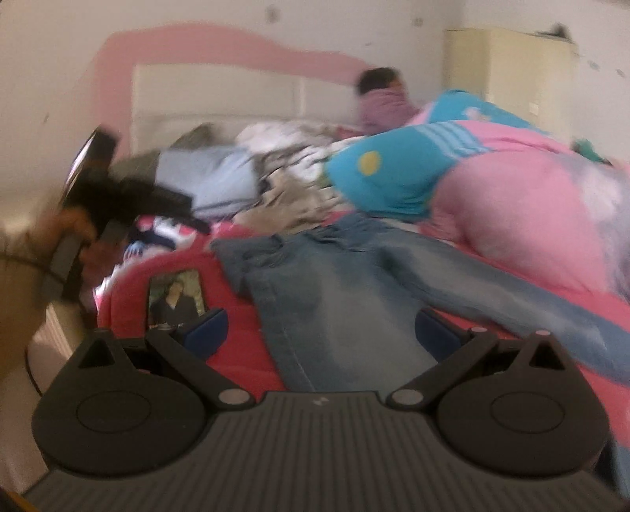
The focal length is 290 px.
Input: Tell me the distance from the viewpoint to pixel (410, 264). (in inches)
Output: It's roughly 16.6 in from the lens.
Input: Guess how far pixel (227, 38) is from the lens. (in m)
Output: The depth is 0.824 m.
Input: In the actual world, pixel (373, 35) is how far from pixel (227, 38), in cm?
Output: About 90.6 cm, straight-line.
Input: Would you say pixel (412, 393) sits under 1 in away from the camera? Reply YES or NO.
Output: NO
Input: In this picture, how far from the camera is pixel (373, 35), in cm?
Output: Its depth is about 132.2 cm.
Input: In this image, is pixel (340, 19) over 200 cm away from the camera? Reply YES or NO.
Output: NO
